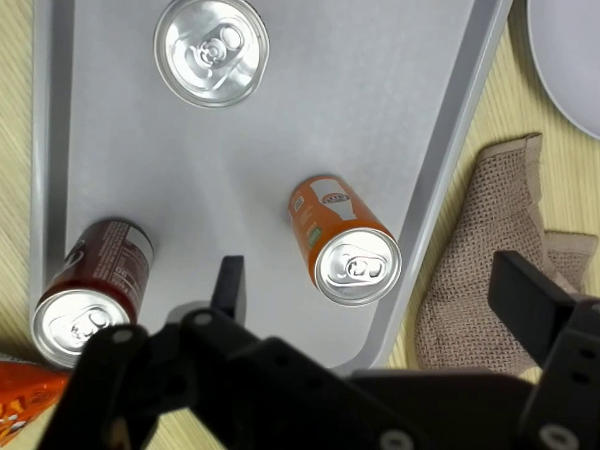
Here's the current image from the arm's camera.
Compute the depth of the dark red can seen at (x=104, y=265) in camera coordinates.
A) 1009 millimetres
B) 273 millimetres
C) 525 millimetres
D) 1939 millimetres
B) 273 millimetres
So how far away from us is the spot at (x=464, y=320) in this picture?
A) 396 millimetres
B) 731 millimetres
A) 396 millimetres
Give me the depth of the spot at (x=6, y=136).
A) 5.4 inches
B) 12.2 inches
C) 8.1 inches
B) 12.2 inches
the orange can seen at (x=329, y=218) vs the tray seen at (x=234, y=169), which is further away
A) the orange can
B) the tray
B) the tray
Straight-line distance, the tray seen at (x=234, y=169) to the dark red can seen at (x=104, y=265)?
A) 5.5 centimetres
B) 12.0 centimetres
B) 12.0 centimetres
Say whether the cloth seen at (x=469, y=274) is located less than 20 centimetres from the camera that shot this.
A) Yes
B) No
B) No
